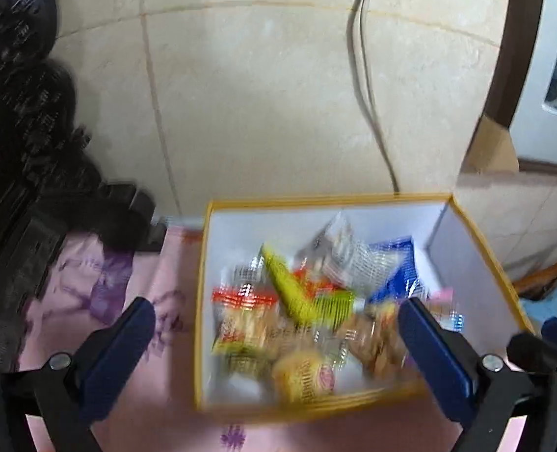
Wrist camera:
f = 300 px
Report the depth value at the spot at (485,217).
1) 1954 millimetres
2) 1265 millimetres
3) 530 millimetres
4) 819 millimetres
3)
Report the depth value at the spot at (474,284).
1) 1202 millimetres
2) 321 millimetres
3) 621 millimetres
2)
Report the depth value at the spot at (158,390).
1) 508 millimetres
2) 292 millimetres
2)
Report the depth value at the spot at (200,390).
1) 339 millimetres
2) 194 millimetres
2)
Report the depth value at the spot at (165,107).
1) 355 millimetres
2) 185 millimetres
1)
